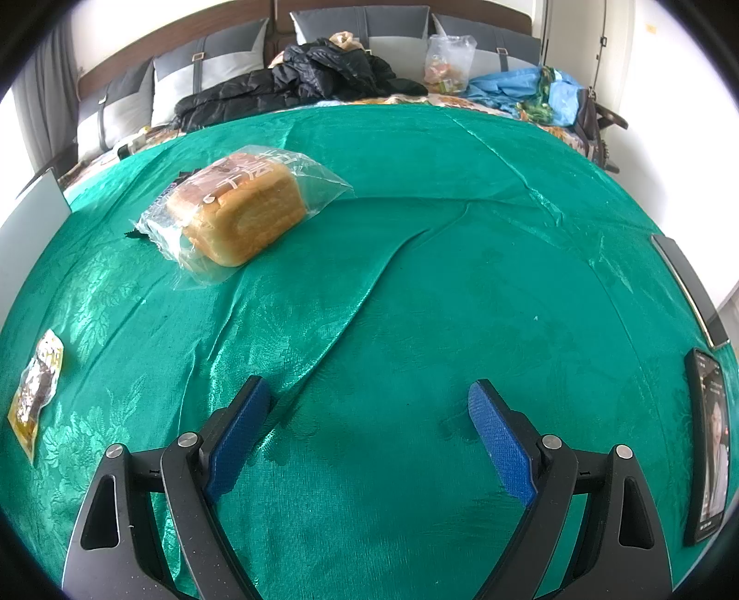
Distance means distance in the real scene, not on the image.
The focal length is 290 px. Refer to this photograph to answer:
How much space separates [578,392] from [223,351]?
0.599 feet

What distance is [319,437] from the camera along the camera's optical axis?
10.5cm

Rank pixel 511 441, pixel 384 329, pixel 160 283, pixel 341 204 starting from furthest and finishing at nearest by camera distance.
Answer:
pixel 341 204
pixel 160 283
pixel 384 329
pixel 511 441

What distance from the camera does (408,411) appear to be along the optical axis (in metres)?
0.112

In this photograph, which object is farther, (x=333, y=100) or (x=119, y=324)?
(x=333, y=100)

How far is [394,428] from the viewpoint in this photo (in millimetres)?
108

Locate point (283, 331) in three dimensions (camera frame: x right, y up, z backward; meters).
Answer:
(-0.040, -0.013, -0.136)

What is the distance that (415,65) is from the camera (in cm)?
84.5

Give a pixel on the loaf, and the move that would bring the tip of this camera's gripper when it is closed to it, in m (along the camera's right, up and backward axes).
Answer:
[240, 213], offset (-0.070, 0.088, -0.012)

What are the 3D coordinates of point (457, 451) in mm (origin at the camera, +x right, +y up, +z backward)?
(38, -59, -101)

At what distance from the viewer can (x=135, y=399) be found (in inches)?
4.29

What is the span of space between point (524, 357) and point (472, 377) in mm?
32

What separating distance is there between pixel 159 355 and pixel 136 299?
0.060m

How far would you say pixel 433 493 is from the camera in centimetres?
9.1

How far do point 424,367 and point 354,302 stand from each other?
0.161 feet

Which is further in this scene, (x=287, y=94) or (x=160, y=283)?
(x=287, y=94)

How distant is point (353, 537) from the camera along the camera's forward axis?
0.264ft

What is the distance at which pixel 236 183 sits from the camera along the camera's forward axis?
0.138 m

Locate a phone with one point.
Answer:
[707, 462]
